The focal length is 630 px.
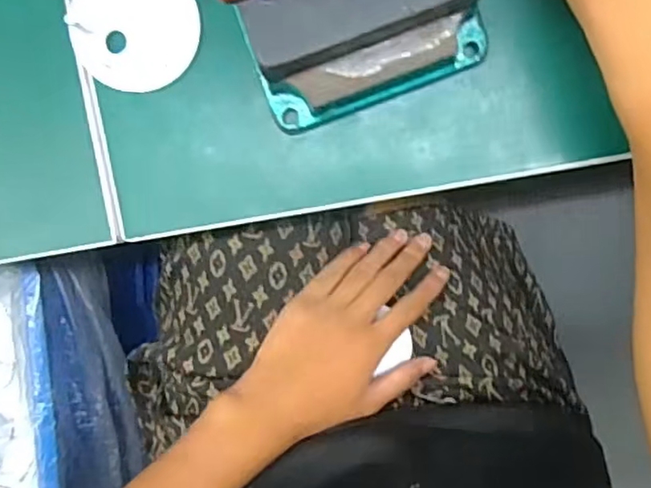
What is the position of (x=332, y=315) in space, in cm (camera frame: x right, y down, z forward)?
(0.5, 5.0, 42.8)

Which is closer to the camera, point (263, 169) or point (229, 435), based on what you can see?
point (263, 169)

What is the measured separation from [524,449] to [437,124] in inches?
8.57

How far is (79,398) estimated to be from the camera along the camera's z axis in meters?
0.550

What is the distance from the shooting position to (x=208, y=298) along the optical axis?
1.493 ft

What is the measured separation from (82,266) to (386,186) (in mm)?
352

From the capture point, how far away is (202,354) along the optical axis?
46.2 cm

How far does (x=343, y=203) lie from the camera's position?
327 mm

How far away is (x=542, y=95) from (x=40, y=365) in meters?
0.423

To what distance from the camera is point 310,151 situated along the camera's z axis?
322 mm

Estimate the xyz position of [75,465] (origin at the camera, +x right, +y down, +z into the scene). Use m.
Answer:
(-0.215, 0.191, 0.534)

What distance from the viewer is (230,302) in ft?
1.480

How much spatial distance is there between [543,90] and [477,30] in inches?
1.77

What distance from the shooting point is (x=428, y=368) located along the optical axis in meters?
0.456

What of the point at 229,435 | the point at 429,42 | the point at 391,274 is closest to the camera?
the point at 429,42

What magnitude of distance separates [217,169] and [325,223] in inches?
5.70

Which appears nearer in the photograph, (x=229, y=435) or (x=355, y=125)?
(x=355, y=125)

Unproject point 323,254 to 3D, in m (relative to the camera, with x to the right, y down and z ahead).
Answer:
(-0.001, 0.008, 0.460)

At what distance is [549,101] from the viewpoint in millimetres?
312

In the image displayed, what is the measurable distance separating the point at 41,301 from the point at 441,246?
323 millimetres

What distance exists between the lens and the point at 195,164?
0.325 meters

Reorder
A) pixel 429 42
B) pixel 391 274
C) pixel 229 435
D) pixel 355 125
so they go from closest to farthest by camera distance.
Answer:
pixel 429 42 < pixel 355 125 < pixel 229 435 < pixel 391 274

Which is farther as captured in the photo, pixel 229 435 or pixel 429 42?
pixel 229 435
